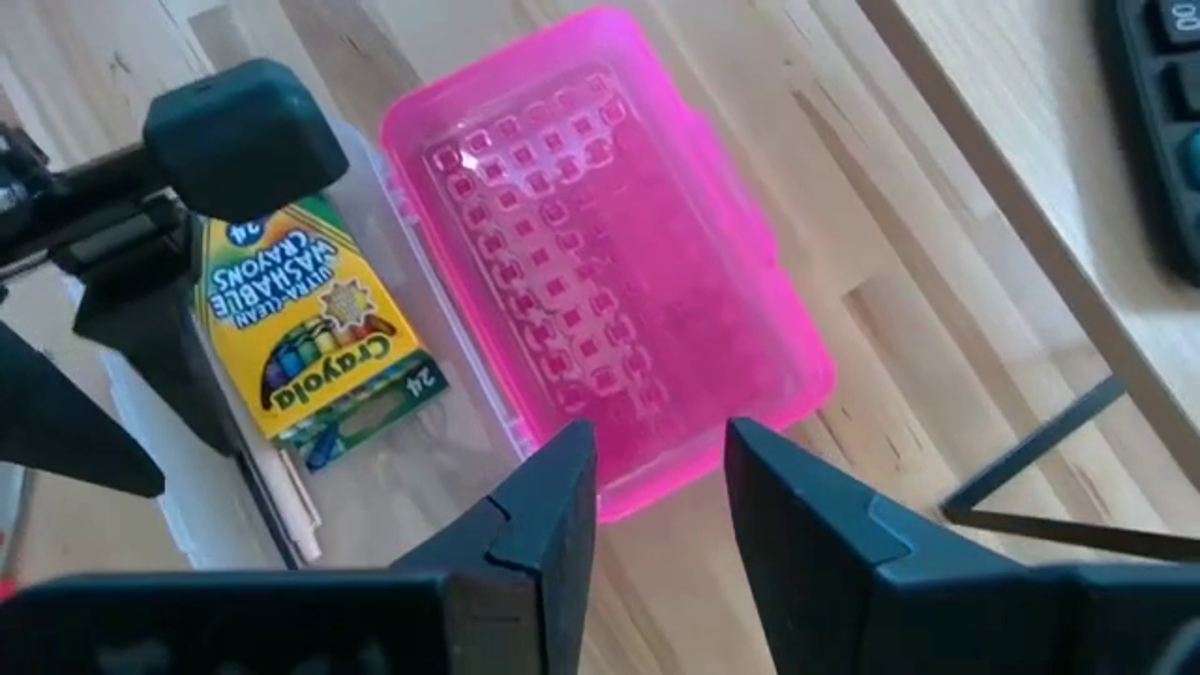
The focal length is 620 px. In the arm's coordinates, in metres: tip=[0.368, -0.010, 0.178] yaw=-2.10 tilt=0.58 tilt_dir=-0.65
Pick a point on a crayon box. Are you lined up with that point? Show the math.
Crayon box: at (319, 347)
Spot straight below the gripper: (600, 464)
Gap right in the picture ≈ -0.120 m
Gap up in the picture ≈ 0.045 m
Picture right, in the arm's axes = (cos(yaw), sin(yaw)) = (cos(-2.10), sin(-2.10)) = (-0.505, -0.863)
Picture up, in the arm's axes = (-sin(yaw), cos(yaw)) = (0.863, -0.505)
Move = gap right × picture right + gap up × picture up = -0.120 × (-0.505, -0.863) + 0.045 × (0.863, -0.505) = (0.099, 0.081) m
Goal = tip + move = (0.368, -0.010) + (0.099, 0.081) = (0.467, 0.071) m
Length of the move = √(0.099² + 0.081²) = 0.128 m
Lined up (within 0.02 m)? 0.128 ≥ 0.02, so no
